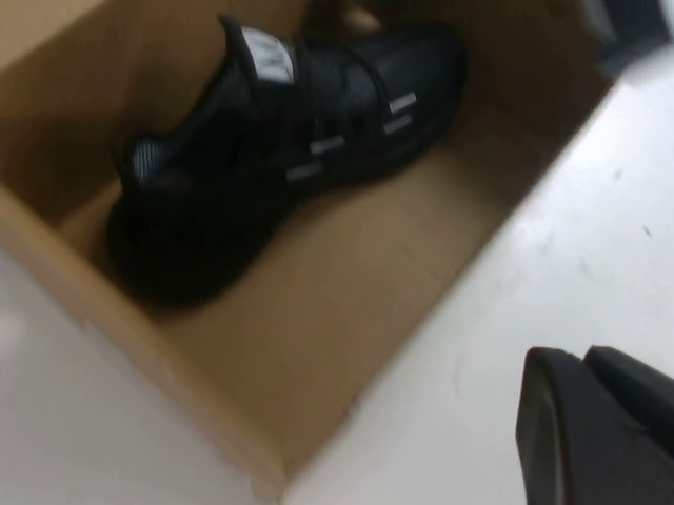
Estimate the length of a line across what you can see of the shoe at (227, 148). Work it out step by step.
True size ≈ 23.0 cm
Opposite edges: (108, 229), (407, 28)
Size in pixels = sqrt((407 - 108)^2 + (229 - 28)^2) = 360 px
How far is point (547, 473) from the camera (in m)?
0.096
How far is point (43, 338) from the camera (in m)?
0.367
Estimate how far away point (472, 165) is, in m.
0.451
